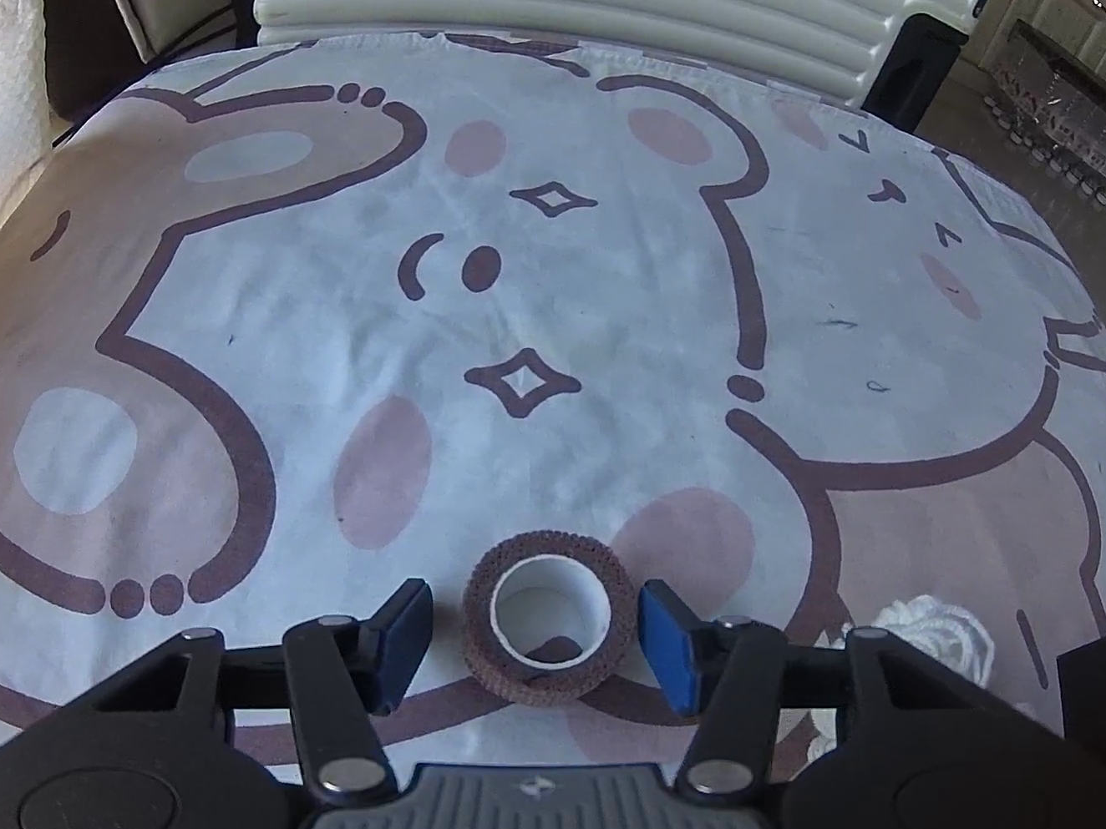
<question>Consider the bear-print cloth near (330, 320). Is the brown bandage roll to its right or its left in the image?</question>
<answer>Right.</answer>
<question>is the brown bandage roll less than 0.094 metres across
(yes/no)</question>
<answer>Yes.</answer>
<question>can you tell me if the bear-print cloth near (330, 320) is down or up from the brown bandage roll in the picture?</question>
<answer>Up.</answer>
